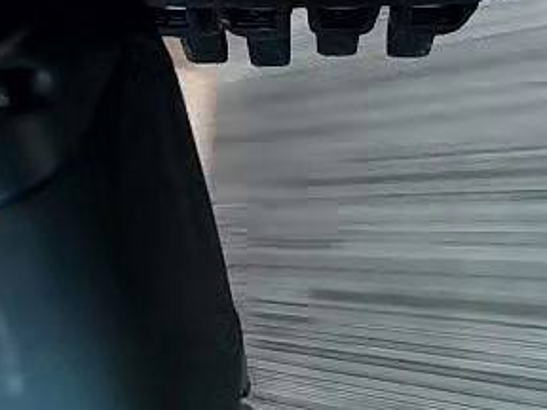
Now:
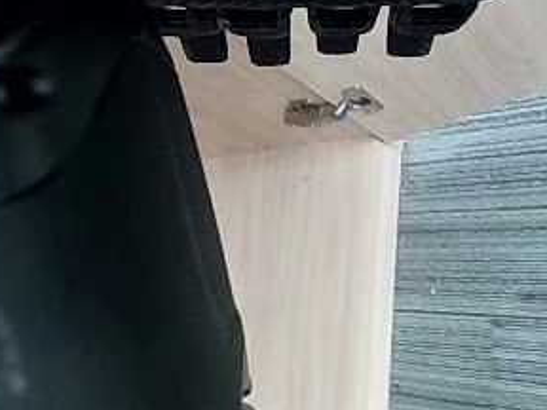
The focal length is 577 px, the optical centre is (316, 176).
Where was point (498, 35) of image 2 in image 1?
out of view
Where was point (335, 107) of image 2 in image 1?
hidden
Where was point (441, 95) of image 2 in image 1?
hidden
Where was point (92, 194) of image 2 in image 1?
on the gripper
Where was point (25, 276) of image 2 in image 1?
on the gripper
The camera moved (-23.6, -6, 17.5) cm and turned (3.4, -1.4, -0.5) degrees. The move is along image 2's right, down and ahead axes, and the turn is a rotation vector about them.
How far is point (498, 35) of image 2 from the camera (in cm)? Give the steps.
In image 1: out of view, so can't triangulate
Depth by eye ≈ 50.1 cm
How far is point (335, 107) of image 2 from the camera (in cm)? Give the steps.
In image 1: hidden, so can't triangulate
Depth by eye ≈ 60.6 cm
